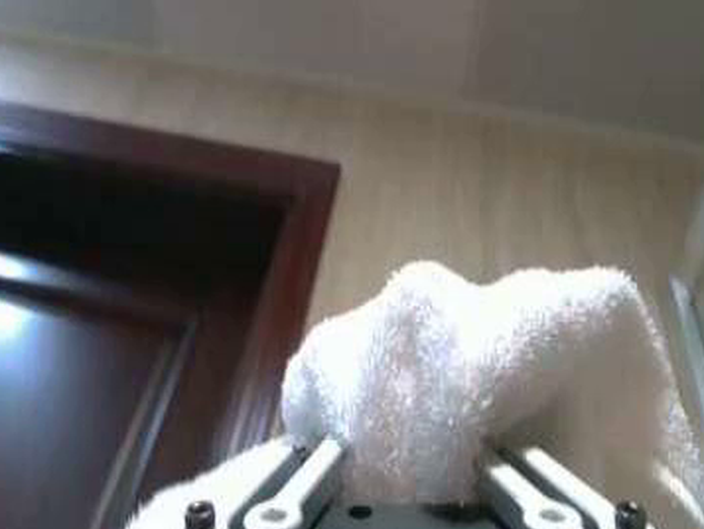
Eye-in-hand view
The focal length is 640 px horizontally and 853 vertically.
* **farther one between the spot at pixel (32, 302) and the spot at pixel (531, 121):** spot at pixel (531, 121)
* **Distance (the spot at pixel (32, 302), the spot at pixel (399, 113)) (millimeters):** 684
* **farther from viewpoint the spot at pixel (399, 113) vs the spot at pixel (342, 247):** spot at pixel (399, 113)
